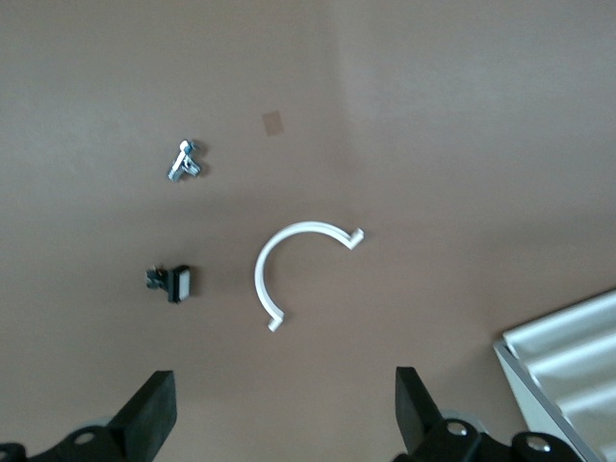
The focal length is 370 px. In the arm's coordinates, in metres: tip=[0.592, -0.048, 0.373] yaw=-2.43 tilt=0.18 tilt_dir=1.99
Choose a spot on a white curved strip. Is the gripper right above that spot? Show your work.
White curved strip: at (349, 241)
Where the gripper would land: (316, 210)
Offset right in the picture ≈ 0.045 m
Offset up in the picture ≈ -0.039 m
Picture right, in the arm's axes = (cos(yaw), sin(yaw)) = (cos(-2.43), sin(-2.43)) = (-0.757, -0.653)
Picture up, in the arm's axes = (-sin(yaw), cos(yaw)) = (0.653, -0.757)
Move = offset right * picture right + offset up * picture up = 0.045 * (-0.757, -0.653) + (-0.039) * (0.653, -0.757) = (-0.060, 0.000) m
New position = tip + move = (0.592, -0.048) + (-0.060, 0.000) = (0.532, -0.048) m
Distance to move = sqrt((-0.060)^2 + 0.000^2) = 0.060 m
Lined up (within 0.02 m)? 0.060 >= 0.02, so no
